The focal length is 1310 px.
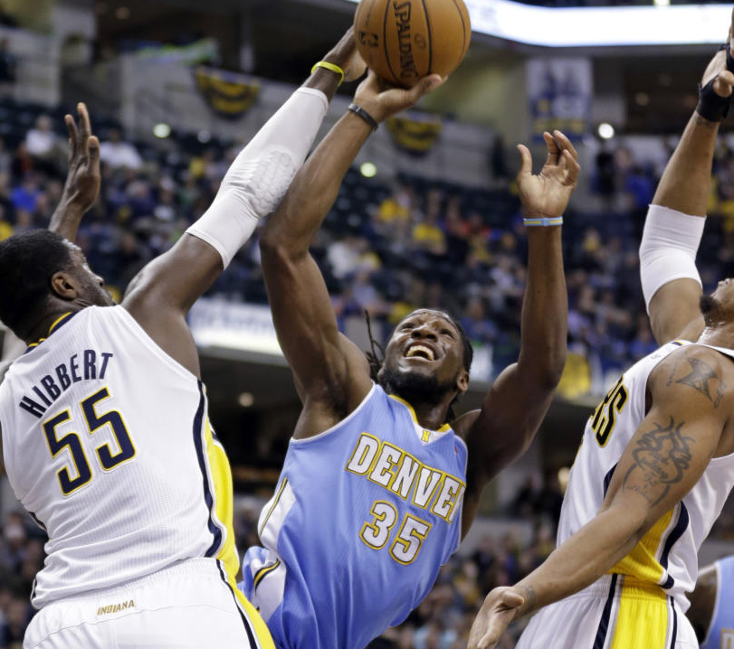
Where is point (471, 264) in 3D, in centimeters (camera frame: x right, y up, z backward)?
(162, 93, -2021)

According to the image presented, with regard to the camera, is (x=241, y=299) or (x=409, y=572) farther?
(x=241, y=299)

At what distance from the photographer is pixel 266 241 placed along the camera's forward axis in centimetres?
403

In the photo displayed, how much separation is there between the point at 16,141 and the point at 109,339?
1437 centimetres

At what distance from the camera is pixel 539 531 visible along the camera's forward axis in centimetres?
1693

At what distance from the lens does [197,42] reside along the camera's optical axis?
23.0m

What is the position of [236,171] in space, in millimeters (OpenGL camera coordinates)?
(-381, 449, -3821)

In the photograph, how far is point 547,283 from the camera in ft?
14.1

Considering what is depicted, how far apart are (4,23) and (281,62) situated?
23.6 ft

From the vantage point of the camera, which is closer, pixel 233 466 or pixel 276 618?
pixel 276 618

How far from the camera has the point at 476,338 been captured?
17794 mm

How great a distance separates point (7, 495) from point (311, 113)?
10.4 metres

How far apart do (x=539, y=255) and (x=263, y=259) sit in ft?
2.95

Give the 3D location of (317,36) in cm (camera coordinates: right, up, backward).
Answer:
(-97, 562, -2548)

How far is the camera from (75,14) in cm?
2179

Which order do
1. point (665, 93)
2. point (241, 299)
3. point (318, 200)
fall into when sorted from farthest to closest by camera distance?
point (665, 93) > point (241, 299) > point (318, 200)

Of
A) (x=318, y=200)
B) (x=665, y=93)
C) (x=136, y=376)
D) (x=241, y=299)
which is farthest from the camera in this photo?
(x=665, y=93)

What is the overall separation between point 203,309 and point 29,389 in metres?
12.8

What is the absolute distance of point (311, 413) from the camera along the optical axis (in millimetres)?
4134

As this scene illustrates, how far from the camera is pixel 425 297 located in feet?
60.2

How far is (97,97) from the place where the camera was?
66.0 ft

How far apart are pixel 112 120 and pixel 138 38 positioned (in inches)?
260

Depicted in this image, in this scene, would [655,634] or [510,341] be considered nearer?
[655,634]
